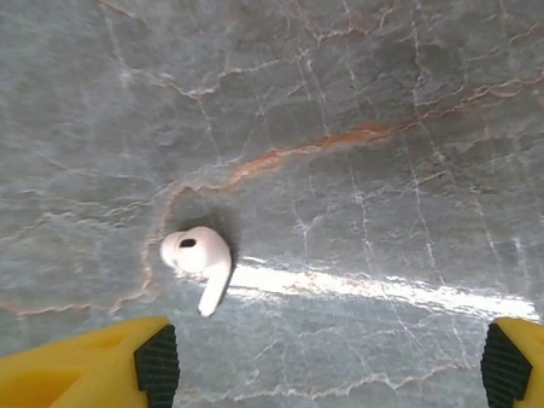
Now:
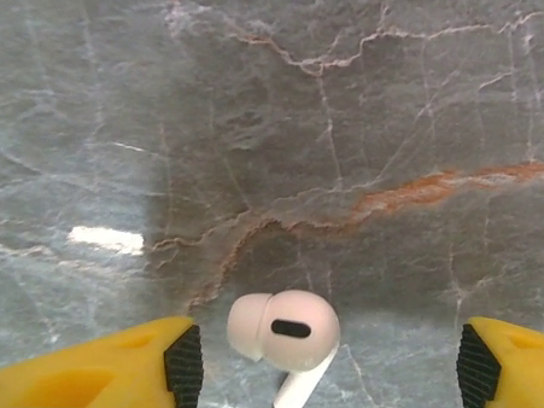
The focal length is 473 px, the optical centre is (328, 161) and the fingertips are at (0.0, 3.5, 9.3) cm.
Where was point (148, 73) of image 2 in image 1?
[114, 108]
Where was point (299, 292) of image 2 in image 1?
[199, 229]
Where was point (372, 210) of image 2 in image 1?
[240, 176]
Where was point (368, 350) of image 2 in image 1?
[254, 268]
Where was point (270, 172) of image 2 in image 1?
[182, 157]
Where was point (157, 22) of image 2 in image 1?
[116, 80]
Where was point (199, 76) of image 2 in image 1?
[138, 107]
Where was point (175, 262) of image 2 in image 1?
[138, 216]
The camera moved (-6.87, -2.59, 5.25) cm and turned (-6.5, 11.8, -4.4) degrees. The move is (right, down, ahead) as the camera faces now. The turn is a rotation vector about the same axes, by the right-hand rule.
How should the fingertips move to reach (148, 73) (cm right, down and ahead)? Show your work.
Same point in image 1: (114, 108)
Lens distortion: small
With the camera's turn undone = (114, 108) rotated by (6.5, -11.8, 4.4) degrees = (-17, 19)
Disparity in x = -17 - 148 = -165 px
Pixels from centre = -17 - 328 = -345 px
Depth = (focal length * move right - pixels from centre * move ahead) / disparity = (473 * (-6.87) - (-345) * 5.25) / (-165) = (-3249.51 - (-1811.25)) / (-165) = -1438.26 / (-165) = 8.7 cm
Right of the camera = (x - centre x) * depth / focal length = (148 - 328) * 8.7 / 473 = -3.3 cm
Down from the camera = (y - centre y) * depth / focal length = (73 - 161) * 8.7 / 473 = -1.6 cm
From the fingertips = (right, down, depth) - fingertips = (-3.3, -1.6, 8.7) - (0.0, 3.5, 9.3) = (-3.3, -5.1, -0.6) cm
Between the fingers? no
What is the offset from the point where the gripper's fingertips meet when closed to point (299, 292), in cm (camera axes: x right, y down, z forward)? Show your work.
Same point in image 1: (199, 229)
Lens distortion: small
With the camera's turn undone = (199, 229) rotated by (6.5, -11.8, 4.4) degrees = (85, 163)
Disparity in x = 85 - 299 = -214 px
Pixels from centre = 85 - 328 = -243 px
Depth = (focal length * move right - pixels from centre * move ahead) / disparity = (473 * (-6.87) - (-243) * 5.25) / (-214) = (-3249.51 - (-1275.75)) / (-214) = -1973.76 / (-214) = 9.2 cm
Right of the camera = (x - centre x) * depth / focal length = (299 - 328) * 9.2 / 473 = -0.6 cm
Down from the camera = (y - centre y) * depth / focal length = (292 - 161) * 9.2 / 473 = 2.5 cm
From the fingertips = (right, down, depth) - fingertips = (-0.6, 2.5, 9.2) - (0.0, 3.5, 9.3) = (-0.6, -1.0, -0.1) cm
Between the fingers? yes
